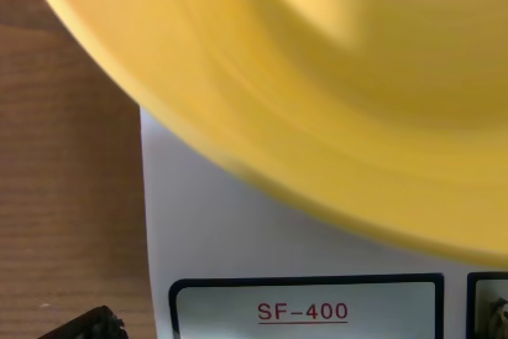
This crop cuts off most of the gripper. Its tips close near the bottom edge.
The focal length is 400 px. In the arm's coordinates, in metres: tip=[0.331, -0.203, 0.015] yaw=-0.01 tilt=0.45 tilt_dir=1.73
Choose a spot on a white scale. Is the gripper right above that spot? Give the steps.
White scale: pixel (277, 239)
Going straight down, the gripper lands at: (303, 330)
Error right in the image ~ -0.006 m
Error up in the image ~ 0.023 m
Image right, in the arm's axes = (cos(yaw), sin(yaw)) = (cos(-0.01), sin(-0.01)) = (1.000, -0.010)
Image up, in the arm's axes = (-sin(yaw), cos(yaw)) = (0.010, 1.000)
Move = error right * image right + error up * image up = -0.006 * (1.000, -0.010) + 0.023 * (0.010, 1.000) = (-0.006, 0.023) m
Target = tip + move = (0.331, -0.203) + (-0.006, 0.023) = (0.325, -0.180) m
Length of the move = sqrt((-0.006)**2 + 0.023**2) = 0.024 m
Lined up (within 0.02 m)? 0.024 >= 0.02, so no
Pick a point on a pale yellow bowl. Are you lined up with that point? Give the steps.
Pale yellow bowl: pixel (403, 95)
Going straight down, the gripper lands at: (303, 330)
Error right in the image ~ 0.021 m
Error up in the image ~ 0.053 m
Image right, in the arm's axes = (cos(yaw), sin(yaw)) = (cos(-0.01), sin(-0.01)) = (1.000, -0.010)
Image up, in the arm's axes = (-sin(yaw), cos(yaw)) = (0.010, 1.000)
Move = error right * image right + error up * image up = 0.021 * (1.000, -0.010) + 0.053 * (0.010, 1.000) = (0.022, 0.053) m
Target = tip + move = (0.331, -0.203) + (0.022, 0.053) = (0.353, -0.150) m
Length of the move = sqrt(0.022**2 + 0.053**2) = 0.057 m
Lined up (within 0.02 m)? 0.057 >= 0.02, so no
